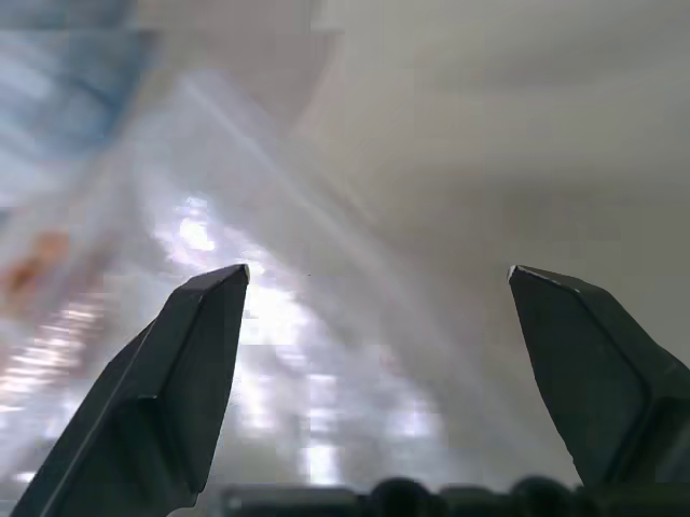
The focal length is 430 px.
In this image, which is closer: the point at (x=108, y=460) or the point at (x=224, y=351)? It looks like the point at (x=108, y=460) is nearer.
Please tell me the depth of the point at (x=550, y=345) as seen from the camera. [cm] The depth is 8.3 cm.
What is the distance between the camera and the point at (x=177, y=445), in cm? Roughly 6.4 cm from the viewpoint.
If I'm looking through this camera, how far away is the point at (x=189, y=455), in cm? Its depth is about 6.6 cm.
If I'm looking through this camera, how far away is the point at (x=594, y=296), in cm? The camera is 7.5 cm from the point at (x=594, y=296).
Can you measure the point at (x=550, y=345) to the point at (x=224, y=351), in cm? 6.4 cm or so.
